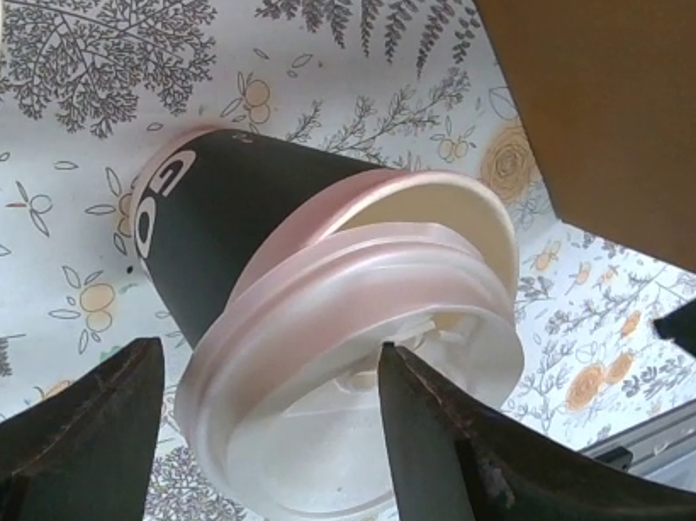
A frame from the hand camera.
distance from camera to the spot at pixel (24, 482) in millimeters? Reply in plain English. It's 68 mm away.
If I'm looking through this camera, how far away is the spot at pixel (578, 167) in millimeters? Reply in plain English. Close to 331 mm.
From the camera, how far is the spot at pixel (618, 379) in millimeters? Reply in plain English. Around 522 mm.
